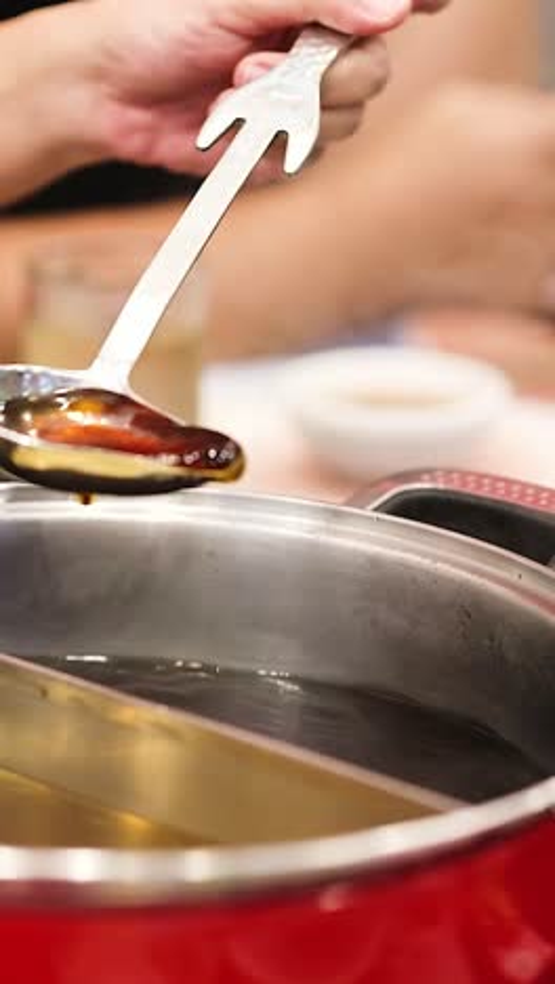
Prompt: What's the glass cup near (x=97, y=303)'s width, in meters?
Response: Around 0.071 m across.

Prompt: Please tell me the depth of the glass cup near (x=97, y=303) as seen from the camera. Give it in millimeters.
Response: About 1281 mm from the camera.

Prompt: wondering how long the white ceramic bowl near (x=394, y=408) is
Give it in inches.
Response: That's around 3.9 in.

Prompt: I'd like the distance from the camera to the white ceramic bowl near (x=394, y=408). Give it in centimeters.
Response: I'd estimate 126.2 cm.

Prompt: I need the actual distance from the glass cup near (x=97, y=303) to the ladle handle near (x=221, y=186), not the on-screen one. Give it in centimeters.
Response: 37.9 cm

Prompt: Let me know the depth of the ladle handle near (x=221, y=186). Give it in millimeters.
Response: It's roughly 908 mm from the lens.

